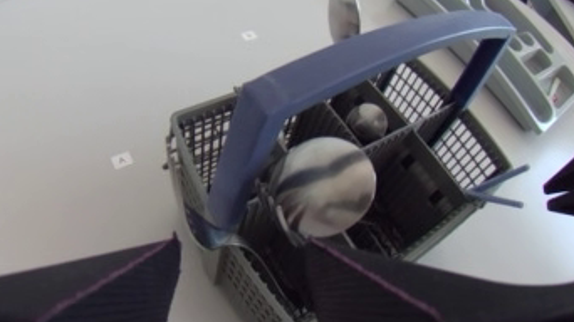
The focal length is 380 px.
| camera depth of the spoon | 15.8 cm. |
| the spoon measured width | 4.6 cm. |
